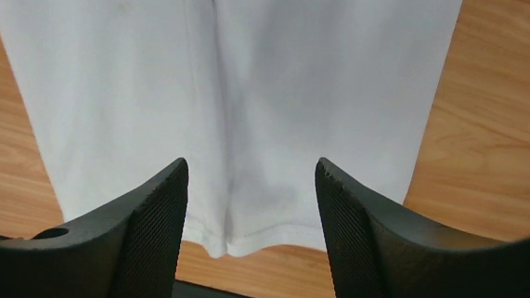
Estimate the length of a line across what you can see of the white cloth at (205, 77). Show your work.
Real span ≈ 22.2 cm
Edges: (16, 77), (438, 77)
Span in the image = 438 - 16 = 422 px
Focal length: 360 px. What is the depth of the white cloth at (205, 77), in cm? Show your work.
Distance = focal length × real span / span in the image = 360 × 22.2 / 422 = 18.9 cm
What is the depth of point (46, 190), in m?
0.239
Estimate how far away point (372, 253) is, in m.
0.080
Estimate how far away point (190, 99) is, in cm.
19.4
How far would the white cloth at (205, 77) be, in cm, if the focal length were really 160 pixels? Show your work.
Distance = focal length × real span / span in the image = 160 × 22.2 / 422 = 8.4 cm
